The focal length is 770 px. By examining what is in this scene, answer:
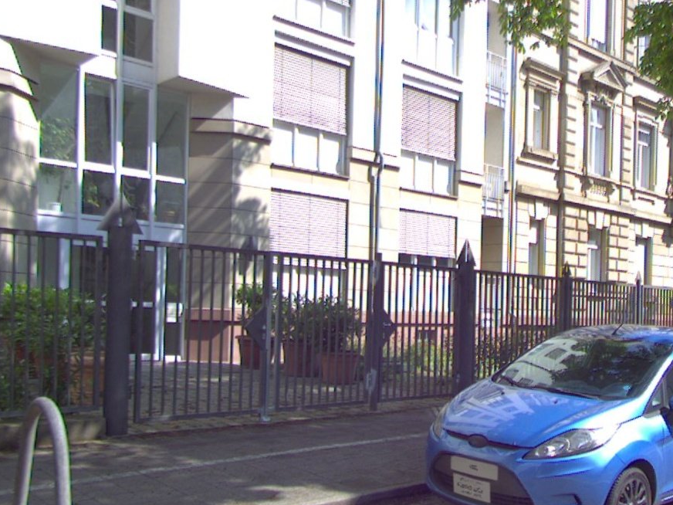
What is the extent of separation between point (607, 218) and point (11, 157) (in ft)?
58.9

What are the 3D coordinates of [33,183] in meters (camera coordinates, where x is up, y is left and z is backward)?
(1.22, 5.67, -15.06)

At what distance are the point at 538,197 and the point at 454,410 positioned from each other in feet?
57.3

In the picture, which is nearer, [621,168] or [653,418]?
[653,418]

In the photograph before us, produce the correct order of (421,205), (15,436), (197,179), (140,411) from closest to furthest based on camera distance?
(15,436) < (140,411) < (197,179) < (421,205)

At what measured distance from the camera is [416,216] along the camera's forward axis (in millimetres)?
19117

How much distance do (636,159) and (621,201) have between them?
192 centimetres

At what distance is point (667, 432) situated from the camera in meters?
5.32

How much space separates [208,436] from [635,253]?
2144 cm

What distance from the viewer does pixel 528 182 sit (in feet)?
72.2

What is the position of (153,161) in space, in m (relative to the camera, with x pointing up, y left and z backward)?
(1.66, 3.50, -15.31)

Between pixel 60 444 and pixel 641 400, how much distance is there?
525cm

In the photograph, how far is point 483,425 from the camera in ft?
17.5

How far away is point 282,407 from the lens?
9207 millimetres

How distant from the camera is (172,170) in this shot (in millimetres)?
17743

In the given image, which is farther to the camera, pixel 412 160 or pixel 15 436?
pixel 412 160

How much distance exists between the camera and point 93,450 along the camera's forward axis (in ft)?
23.3

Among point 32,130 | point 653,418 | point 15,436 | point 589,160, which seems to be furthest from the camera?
point 589,160

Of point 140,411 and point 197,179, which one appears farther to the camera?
point 197,179

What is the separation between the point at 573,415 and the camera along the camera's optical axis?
5141mm

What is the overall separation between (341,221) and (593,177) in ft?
34.0

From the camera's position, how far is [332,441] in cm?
783

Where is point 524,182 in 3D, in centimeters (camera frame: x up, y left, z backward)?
(192, -540, -2185)
